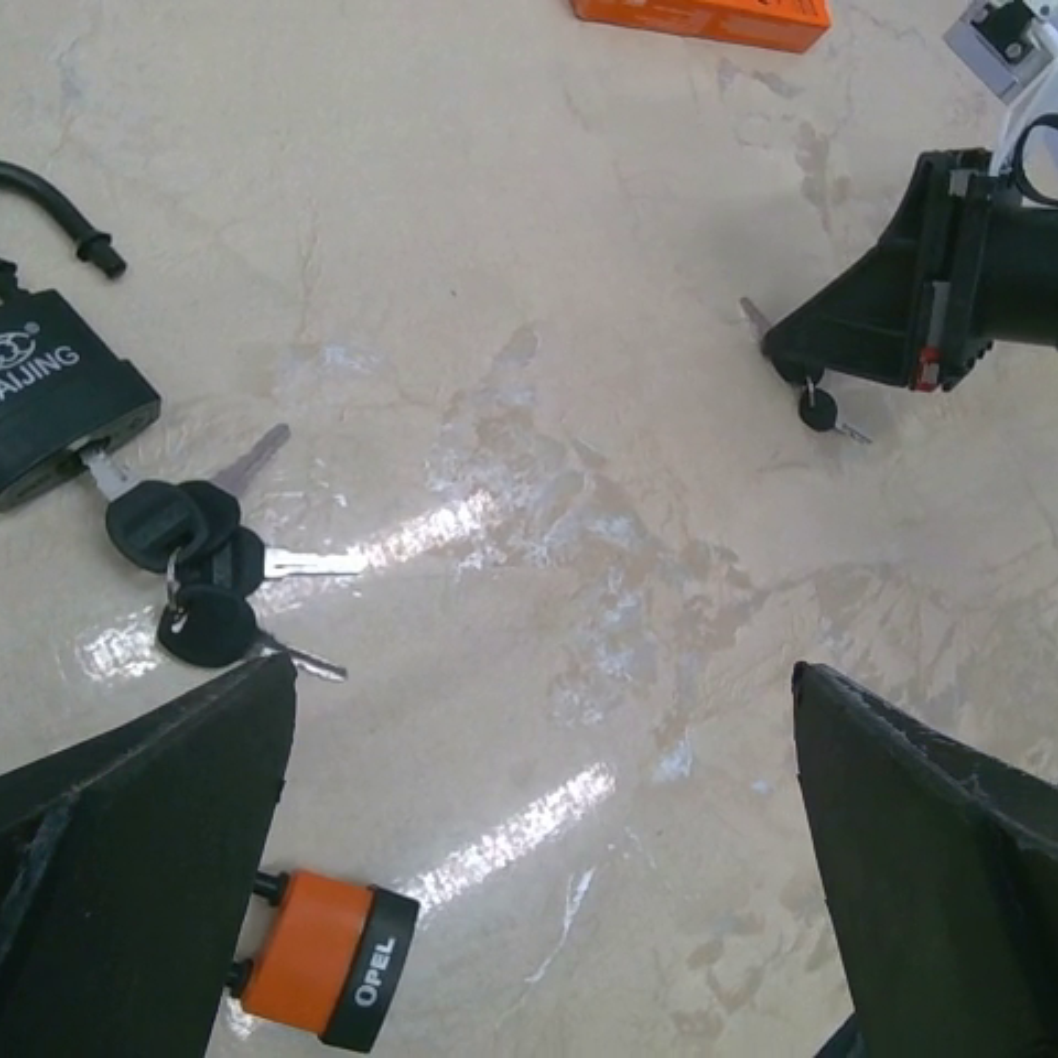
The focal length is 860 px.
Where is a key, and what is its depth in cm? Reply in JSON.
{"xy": [816, 406], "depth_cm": 45.2}
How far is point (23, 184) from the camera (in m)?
0.282
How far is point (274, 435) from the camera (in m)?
0.311
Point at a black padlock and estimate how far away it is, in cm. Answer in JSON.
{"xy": [23, 386], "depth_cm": 25.0}
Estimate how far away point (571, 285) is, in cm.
39.6
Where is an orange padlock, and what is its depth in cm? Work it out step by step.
Location: (325, 970)
Edge pixels: (265, 942), (399, 977)
Apparent size = √((399 − 265)² + (977 − 942)²) = 138 px
True size ≈ 4.2 cm
Depth = focal length × true size / apparent size = 860 × 4.2 / 138 = 26.2 cm
